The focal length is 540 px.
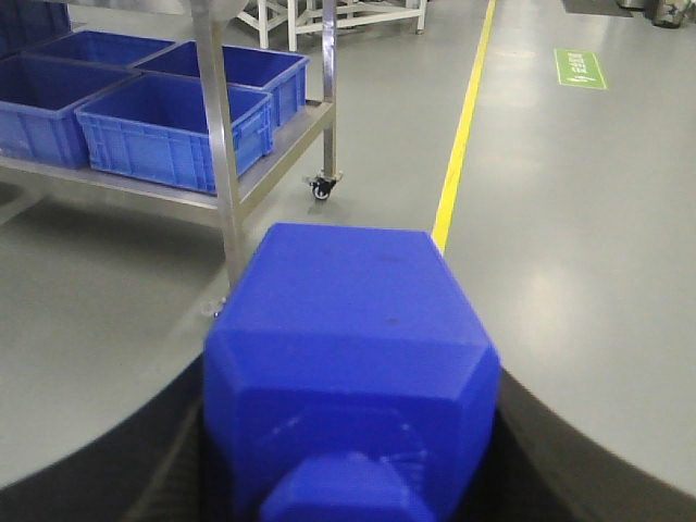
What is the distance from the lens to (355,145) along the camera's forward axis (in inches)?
96.53

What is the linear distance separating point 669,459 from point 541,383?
1.013 ft

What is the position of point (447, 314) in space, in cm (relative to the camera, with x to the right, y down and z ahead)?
(1.7, 1.2, 9.4)

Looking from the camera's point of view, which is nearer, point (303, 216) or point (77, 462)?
point (77, 462)

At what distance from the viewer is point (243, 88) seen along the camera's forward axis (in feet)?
4.86

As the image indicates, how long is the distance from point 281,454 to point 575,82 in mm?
3503

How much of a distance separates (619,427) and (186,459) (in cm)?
142.8

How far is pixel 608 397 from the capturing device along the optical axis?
1.35m

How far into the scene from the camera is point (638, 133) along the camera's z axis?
263.0 cm

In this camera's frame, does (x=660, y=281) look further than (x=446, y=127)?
No

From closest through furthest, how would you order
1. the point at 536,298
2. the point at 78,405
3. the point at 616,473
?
1. the point at 616,473
2. the point at 78,405
3. the point at 536,298

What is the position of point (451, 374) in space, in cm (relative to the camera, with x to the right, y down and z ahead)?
(1.5, 1.9, 8.0)

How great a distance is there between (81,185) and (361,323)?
1.47 m

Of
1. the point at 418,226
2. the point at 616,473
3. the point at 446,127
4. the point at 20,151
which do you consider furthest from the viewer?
the point at 446,127

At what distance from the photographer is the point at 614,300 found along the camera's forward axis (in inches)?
64.89

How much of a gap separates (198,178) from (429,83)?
2.10 meters

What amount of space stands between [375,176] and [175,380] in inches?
84.36

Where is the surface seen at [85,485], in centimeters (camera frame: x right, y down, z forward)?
(-3.4, 3.1, 7.0)

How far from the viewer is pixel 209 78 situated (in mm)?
1096

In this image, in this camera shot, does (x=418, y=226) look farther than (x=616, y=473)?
Yes

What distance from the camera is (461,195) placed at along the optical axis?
2120mm

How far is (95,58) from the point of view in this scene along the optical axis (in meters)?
1.87

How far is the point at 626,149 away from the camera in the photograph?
2.49 meters
